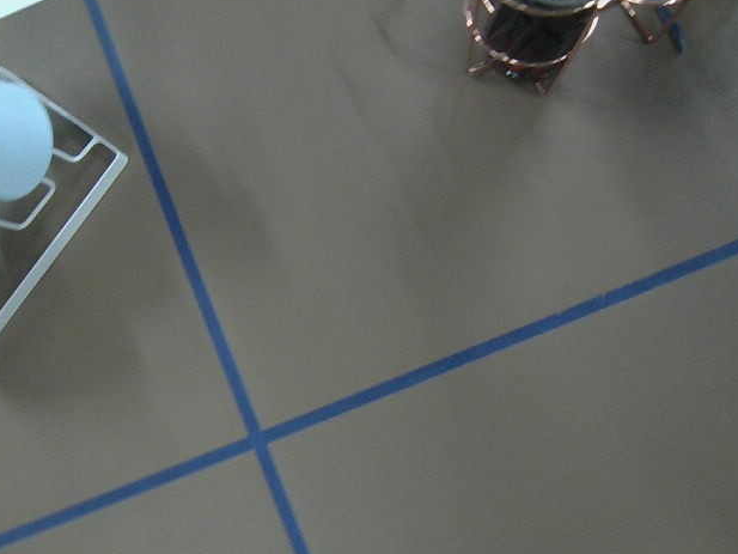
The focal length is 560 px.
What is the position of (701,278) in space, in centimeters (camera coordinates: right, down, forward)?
(23.0, 0.1, 38.3)

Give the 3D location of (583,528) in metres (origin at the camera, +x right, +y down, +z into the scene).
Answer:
(0.144, 0.169, 0.371)

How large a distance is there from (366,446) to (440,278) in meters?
0.130

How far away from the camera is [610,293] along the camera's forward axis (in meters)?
0.387

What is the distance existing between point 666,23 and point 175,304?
41.3cm

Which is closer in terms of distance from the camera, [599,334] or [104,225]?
[599,334]

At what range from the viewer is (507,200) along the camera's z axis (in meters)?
0.400

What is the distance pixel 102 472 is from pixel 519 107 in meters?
0.403

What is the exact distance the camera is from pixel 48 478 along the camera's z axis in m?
0.405

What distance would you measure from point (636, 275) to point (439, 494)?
0.670ft

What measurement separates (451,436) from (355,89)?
0.262 metres

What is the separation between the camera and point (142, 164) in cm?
42.6

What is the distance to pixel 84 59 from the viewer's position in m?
0.440

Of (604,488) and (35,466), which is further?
(35,466)

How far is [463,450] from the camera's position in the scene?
0.383 meters

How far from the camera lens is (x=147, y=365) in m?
0.408

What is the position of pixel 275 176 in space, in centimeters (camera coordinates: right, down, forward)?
(-7.0, -7.5, 41.6)

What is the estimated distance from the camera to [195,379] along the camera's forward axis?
0.404 metres

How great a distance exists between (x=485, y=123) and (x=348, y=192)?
111 millimetres

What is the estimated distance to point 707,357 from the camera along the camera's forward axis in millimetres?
376

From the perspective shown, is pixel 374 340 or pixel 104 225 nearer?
pixel 374 340
